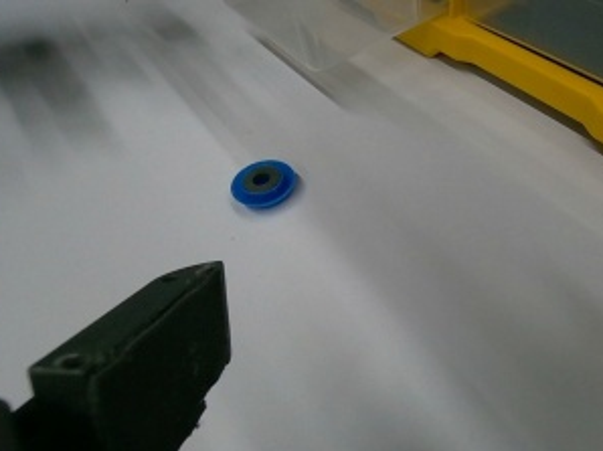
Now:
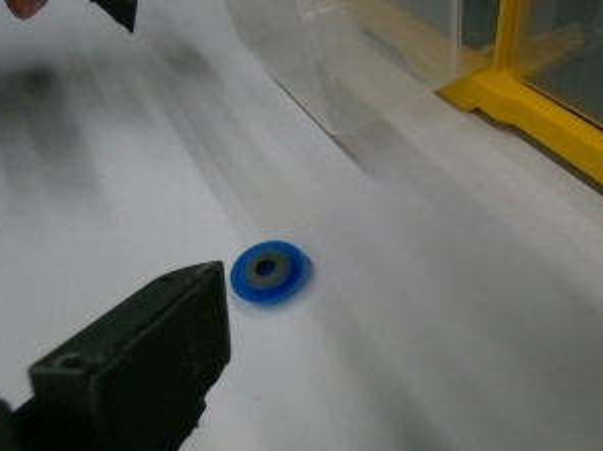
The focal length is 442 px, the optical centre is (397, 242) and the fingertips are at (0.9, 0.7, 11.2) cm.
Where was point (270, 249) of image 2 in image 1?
[265, 164]
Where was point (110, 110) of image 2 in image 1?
[109, 72]
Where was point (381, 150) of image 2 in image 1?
[356, 91]
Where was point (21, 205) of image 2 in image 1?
[39, 148]
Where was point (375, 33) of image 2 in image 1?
out of view
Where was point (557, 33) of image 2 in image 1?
out of view
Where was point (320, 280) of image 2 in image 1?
[308, 190]
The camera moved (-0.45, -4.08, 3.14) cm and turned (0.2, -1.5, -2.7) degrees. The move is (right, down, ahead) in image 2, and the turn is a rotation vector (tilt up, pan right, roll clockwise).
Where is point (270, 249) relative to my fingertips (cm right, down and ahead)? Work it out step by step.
In image 1: (265, 164)
Lens distortion: small
With the camera's turn undone = (265, 164) rotated by (-0.2, 1.5, 2.7) degrees = (281, 160)
Disparity in y = 160 - 249 = -89 px
Pixels from centre = 160 - 242 = -82 px
Depth = (focal length · move down - pixels from centre · move ahead) / disparity = (442 · (-4.08) - (-82) · 3.14) / (-89) = (-1803.36 - (-257.48)) / (-89) = -1545.88 / (-89) = 17.4 cm
Right of the camera = (x - centre x) · depth / focal length = (270 - 397) · 17.4 / 442 = -5.0 cm
Down from the camera = (y - centre y) · depth / focal length = (249 - 242) · 17.4 / 442 = 0.3 cm
From the fingertips = (right, down, depth) - fingertips = (-5.0, 0.3, 17.4) - (0.9, 0.7, 11.2) = (-5.9, -0.4, 6.2) cm
Is that point where the fingertips would close? no
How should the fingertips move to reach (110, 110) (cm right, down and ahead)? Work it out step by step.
In image 1: (109, 72)
Lens distortion: small
With the camera's turn undone = (109, 72) rotated by (-0.2, 1.5, 2.7) degrees = (134, 64)
Disparity in y = 64 - 110 = -46 px
Pixels from centre = 64 - 242 = -178 px
Depth = (focal length · move down - pixels from centre · move ahead) / disparity = (442 · (-4.08) - (-178) · 3.14) / (-46) = (-1803.36 - (-558.92)) / (-46) = -1244.44 / (-46) = 27.1 cm
Right of the camera ≈ -17.9 cm
Down from the camera ≈ -8.2 cm
From the fingertips = (right, down, depth) - fingertips = (-17.9, -8.2, 27.1) - (0.9, 0.7, 11.2) = (-18.8, -8.9, 15.9) cm
Is that point where the fingertips would close? no
